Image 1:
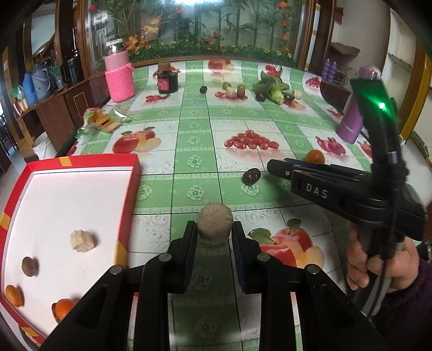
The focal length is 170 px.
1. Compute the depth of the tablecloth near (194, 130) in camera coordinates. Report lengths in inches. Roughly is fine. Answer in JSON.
{"result_in": 11}
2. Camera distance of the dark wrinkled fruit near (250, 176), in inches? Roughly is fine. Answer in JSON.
{"result_in": 8}
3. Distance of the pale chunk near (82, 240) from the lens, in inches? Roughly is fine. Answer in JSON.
{"result_in": 5}
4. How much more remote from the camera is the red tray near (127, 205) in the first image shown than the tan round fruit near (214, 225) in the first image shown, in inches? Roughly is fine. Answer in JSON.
{"result_in": 2}
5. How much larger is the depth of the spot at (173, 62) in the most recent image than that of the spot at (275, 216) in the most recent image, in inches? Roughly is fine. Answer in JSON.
{"result_in": 11}
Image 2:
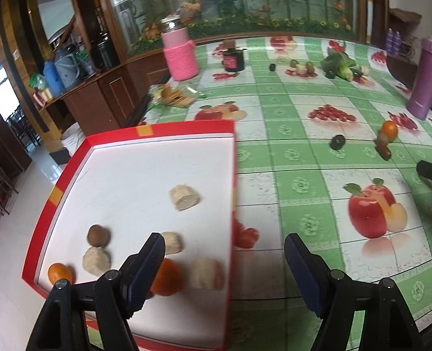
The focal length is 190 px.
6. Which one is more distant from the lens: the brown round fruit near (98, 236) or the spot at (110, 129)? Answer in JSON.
{"result": "spot at (110, 129)"}
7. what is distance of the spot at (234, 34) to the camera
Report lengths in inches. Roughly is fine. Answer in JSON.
{"result_in": 41}
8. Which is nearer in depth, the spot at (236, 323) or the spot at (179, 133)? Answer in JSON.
{"result": "spot at (236, 323)"}
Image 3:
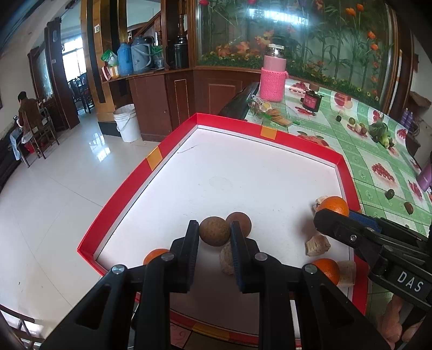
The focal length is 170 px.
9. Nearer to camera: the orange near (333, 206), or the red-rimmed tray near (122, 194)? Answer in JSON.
{"result": "orange"}
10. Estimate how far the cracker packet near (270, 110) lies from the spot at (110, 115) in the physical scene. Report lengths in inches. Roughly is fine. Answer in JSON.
{"result_in": 80}
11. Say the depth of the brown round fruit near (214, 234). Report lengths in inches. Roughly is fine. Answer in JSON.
{"result_in": 4}
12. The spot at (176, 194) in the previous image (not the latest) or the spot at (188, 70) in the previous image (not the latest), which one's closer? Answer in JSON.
{"result": "spot at (176, 194) in the previous image (not the latest)"}
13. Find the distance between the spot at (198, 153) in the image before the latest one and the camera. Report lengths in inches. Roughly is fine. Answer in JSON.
{"result_in": 10}
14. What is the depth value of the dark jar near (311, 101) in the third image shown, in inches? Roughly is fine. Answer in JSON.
{"result_in": 16}
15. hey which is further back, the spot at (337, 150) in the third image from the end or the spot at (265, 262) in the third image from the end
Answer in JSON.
{"result": "spot at (337, 150) in the third image from the end"}
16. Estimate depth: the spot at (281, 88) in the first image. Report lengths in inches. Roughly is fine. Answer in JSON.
{"result_in": 16}
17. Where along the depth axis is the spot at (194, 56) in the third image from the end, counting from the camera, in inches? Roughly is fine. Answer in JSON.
{"result_in": 38}
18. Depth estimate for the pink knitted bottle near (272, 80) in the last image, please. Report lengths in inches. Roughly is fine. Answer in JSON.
{"result_in": 16}
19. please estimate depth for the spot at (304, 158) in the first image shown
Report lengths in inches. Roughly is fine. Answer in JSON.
{"result_in": 10}
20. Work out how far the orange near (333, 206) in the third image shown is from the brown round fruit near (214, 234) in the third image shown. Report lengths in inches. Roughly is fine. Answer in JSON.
{"result_in": 4}
